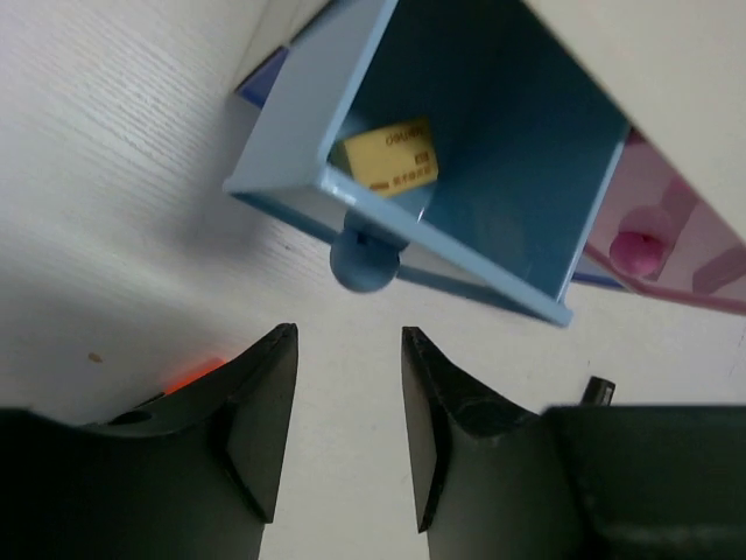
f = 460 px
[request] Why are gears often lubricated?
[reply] Lubrication reduces friction and wear between the gear teeth.
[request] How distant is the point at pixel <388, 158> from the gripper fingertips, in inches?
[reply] ~2.3 in
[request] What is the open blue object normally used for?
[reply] Storing small items.
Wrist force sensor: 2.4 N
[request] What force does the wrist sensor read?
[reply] The wrist sensor reads 2.4 N.
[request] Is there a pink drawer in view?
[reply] Yes, at the right.
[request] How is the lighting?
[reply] The lighting is rather dim, with soft shadows on the table.
